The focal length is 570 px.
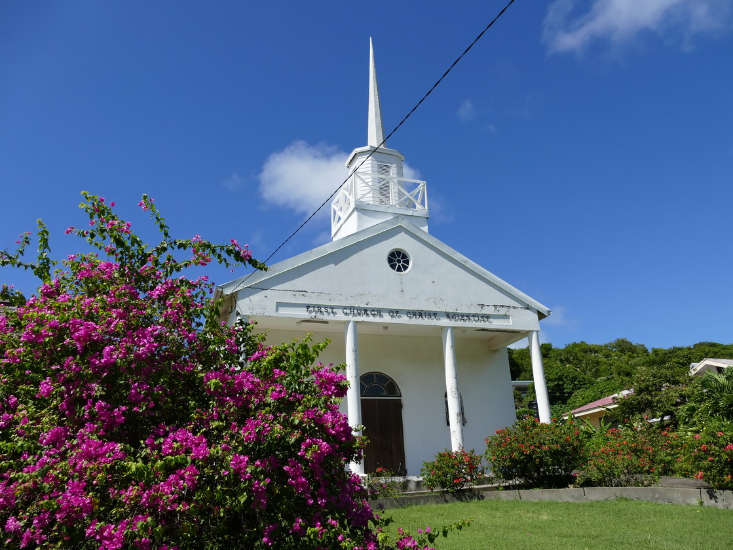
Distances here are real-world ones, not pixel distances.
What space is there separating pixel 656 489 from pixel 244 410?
8519mm

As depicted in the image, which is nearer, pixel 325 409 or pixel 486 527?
pixel 325 409

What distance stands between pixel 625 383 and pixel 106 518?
35.6 metres

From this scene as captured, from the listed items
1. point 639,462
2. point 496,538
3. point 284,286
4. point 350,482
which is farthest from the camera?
point 284,286

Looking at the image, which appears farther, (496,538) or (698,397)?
(698,397)

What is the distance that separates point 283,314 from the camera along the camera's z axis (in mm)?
14056

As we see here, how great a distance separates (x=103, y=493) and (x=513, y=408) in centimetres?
1526

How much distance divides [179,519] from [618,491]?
29.3ft

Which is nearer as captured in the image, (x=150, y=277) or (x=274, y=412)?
(x=274, y=412)

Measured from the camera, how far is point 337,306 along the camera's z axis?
47.8 feet

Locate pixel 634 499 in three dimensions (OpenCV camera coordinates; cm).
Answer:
(486, 406, 1026)

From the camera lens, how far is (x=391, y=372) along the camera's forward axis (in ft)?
55.5

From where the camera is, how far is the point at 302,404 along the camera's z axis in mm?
4956

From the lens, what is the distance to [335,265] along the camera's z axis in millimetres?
14994

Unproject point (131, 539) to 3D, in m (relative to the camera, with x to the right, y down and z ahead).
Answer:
(-1.65, 1.87, 4.06)

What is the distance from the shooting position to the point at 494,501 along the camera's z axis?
11.2 metres

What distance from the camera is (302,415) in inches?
187

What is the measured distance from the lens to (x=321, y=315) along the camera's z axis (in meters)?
14.4

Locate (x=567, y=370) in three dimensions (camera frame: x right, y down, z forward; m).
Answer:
(15.01, 7.09, 42.35)

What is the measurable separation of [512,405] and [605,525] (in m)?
9.84

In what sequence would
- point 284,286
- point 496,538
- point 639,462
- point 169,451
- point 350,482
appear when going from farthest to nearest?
point 284,286 → point 639,462 → point 496,538 → point 350,482 → point 169,451

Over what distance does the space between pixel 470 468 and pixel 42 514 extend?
9.65m

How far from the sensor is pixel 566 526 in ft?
27.0
